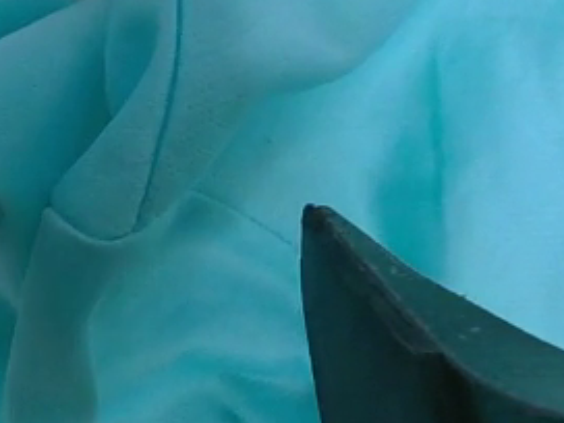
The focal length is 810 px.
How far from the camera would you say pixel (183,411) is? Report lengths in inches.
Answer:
7.6
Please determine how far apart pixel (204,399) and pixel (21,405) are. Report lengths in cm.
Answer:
5.3
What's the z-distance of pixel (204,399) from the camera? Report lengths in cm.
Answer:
19.6
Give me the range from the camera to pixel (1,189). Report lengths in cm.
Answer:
14.5
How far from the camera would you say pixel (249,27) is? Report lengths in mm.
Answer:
144
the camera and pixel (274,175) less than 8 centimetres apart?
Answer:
No
